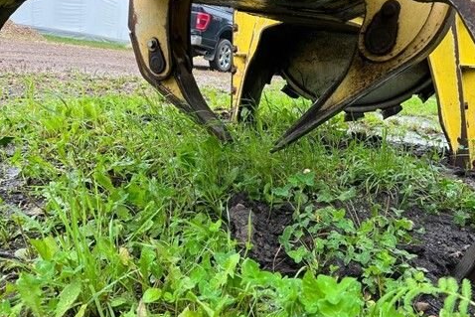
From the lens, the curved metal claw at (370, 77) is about 384 cm away.
